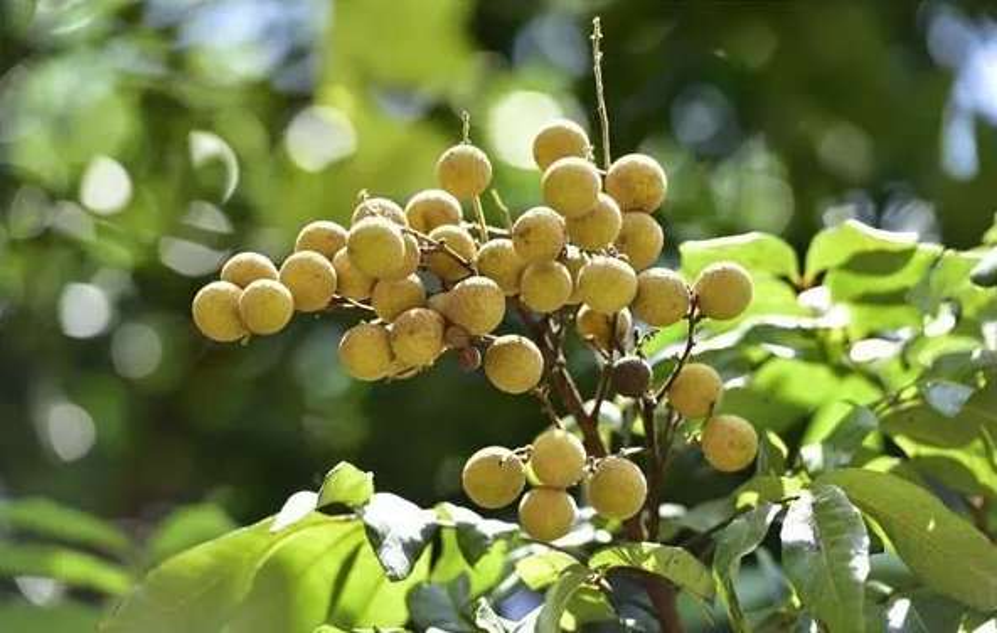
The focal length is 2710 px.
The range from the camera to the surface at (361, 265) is 107.3 centimetres.
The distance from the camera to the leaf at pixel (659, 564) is 108.9 centimetres.
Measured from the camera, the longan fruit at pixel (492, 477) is 111.7 centimetres away.
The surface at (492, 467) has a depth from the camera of 112.0 centimetres.
